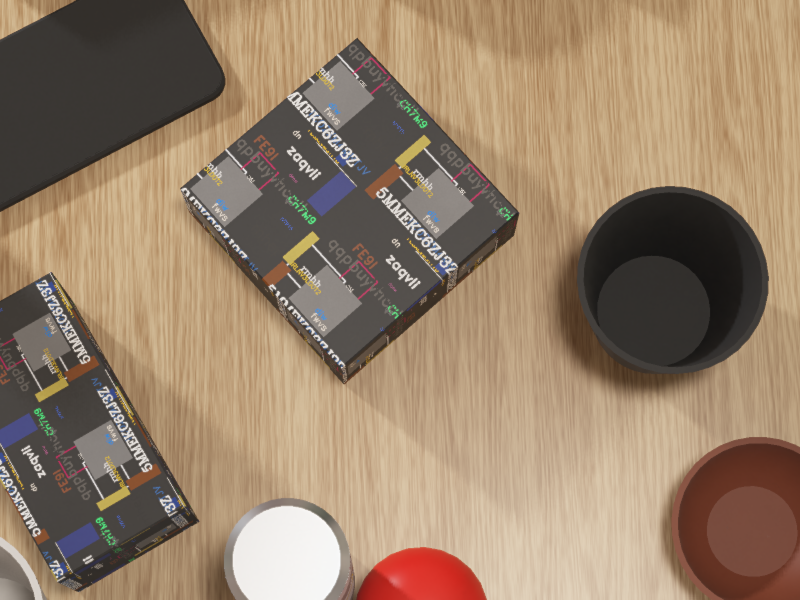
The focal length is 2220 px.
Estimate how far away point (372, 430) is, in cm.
107.3
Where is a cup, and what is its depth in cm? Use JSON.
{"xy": [672, 280], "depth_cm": 108.4}
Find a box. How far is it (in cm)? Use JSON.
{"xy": [350, 210], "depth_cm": 104.3}
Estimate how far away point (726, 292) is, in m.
1.056
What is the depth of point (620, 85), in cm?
110.7
